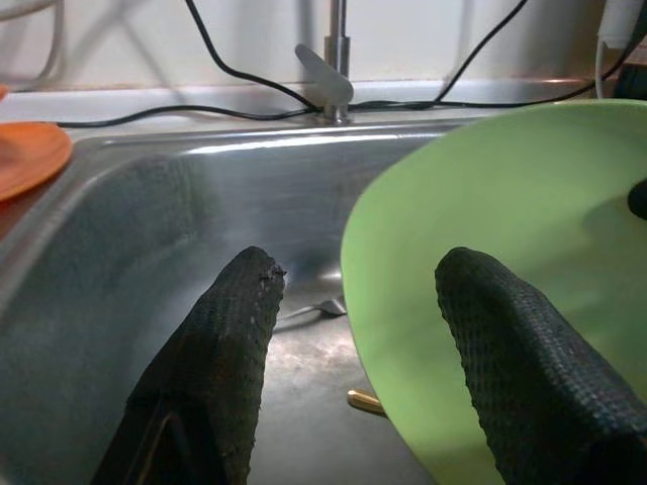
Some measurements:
Question: How far does point (x=75, y=254) lie from the point of view of this shot? I need it in metres. Tell me briefly.
Answer: 0.265 m or so.

Question: Need to know how much deeper the metal utensil at (x=313, y=307) is than point (x=153, y=168). I need it in metres. Tell me briefly.
Answer: 0.090 m.

Question: What depth would a depth sensor at the camera report for point (x=262, y=217)? I need it in metres. Tell me briefly.
Answer: Point (x=262, y=217) sits about 0.436 m away.

Question: What's the depth of point (x=207, y=139) in this frame? I need it in metres. Tell me briefly.
Answer: 0.405 m from the camera.

Question: Check which of point (x=255, y=419) and point (x=234, y=194) is farther from the camera. Tell me briefly.
Answer: Point (x=234, y=194) is the more distant one.

